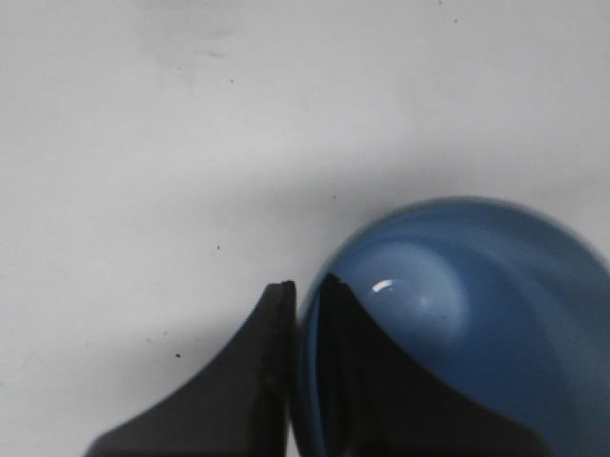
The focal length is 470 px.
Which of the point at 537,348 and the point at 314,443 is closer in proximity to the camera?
the point at 314,443

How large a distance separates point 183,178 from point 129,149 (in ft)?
0.076

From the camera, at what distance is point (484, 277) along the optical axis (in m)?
0.164

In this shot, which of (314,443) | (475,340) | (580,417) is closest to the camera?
(314,443)

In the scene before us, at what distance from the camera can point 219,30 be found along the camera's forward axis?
0.180 m

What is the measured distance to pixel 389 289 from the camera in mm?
170

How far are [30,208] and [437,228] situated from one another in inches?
5.92

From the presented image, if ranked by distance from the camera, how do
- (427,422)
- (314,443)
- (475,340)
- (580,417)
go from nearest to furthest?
(427,422) → (314,443) → (580,417) → (475,340)

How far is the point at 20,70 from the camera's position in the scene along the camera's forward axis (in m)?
0.179

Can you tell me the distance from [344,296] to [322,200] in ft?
0.234

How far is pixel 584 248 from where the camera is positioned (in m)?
0.167

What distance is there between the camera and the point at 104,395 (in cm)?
17.3

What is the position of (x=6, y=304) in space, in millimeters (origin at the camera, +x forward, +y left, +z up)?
(174, 111, -36)

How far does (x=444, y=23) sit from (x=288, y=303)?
131 mm

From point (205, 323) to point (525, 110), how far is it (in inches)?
5.70

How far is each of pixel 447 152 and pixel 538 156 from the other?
0.112 feet

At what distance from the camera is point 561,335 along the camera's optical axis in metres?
0.155

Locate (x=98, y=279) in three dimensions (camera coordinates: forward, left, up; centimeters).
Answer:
(17.5, 7.7, -2.7)

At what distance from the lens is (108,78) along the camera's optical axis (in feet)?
0.586

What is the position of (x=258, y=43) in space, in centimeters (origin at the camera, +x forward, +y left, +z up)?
(18.0, 1.8, 6.3)

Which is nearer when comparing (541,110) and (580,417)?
(580,417)

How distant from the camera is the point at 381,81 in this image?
179mm

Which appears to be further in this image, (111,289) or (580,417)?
(111,289)
